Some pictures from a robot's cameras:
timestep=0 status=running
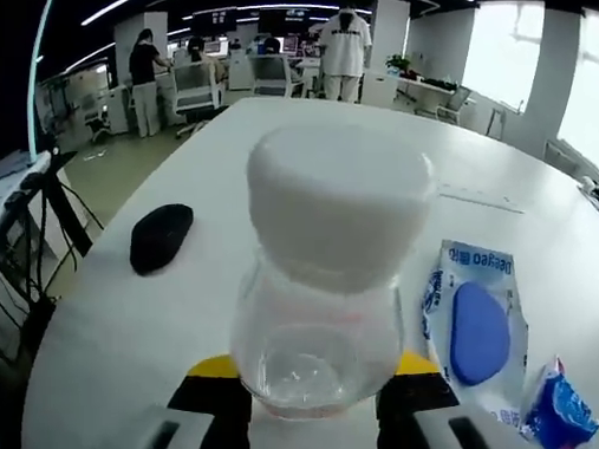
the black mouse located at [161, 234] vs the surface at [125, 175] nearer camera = the black mouse located at [161, 234]
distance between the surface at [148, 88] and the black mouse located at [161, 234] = 10.3 feet
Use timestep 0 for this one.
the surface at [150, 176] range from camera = 1.3 feet
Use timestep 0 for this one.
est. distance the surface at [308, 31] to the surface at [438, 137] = 9.2 feet
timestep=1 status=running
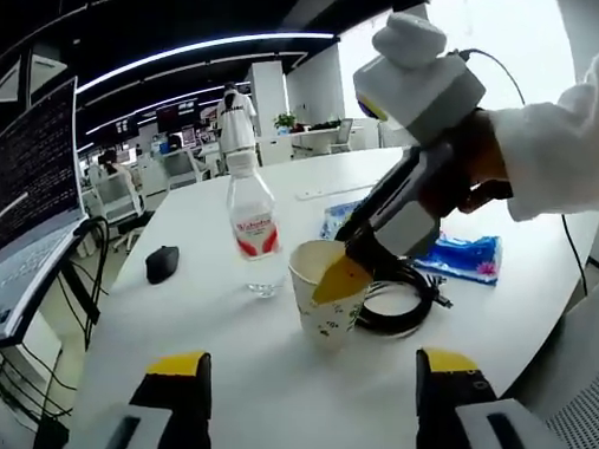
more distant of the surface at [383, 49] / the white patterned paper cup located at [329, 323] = the white patterned paper cup located at [329, 323]
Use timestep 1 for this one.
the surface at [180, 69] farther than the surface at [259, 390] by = 12.9 feet
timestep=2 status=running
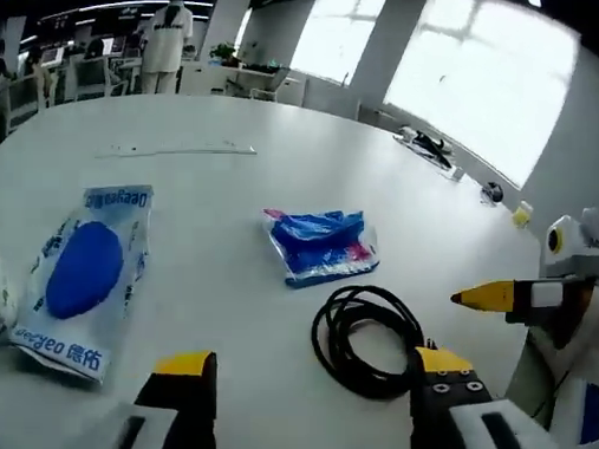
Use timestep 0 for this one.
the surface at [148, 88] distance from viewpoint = 7.4 feet
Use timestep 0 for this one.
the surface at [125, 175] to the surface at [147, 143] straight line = 2.7 feet
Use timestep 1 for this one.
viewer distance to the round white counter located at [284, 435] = 0.5 feet
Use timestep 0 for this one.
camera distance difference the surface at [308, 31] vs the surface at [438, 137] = 5.8 feet
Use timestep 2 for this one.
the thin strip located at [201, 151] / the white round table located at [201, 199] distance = 0.5 feet
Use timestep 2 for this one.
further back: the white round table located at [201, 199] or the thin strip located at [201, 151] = the thin strip
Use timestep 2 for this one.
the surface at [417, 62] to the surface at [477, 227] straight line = 8.0 feet
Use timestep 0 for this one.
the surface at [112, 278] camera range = 0.7 feet
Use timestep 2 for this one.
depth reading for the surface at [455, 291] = 1.0 feet
